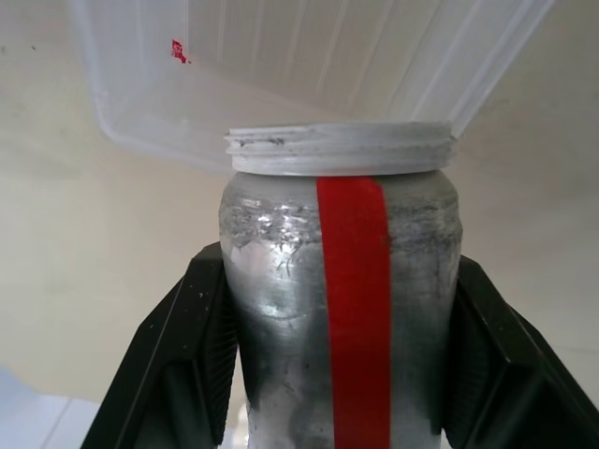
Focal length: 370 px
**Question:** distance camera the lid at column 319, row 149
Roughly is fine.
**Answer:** about 6 cm

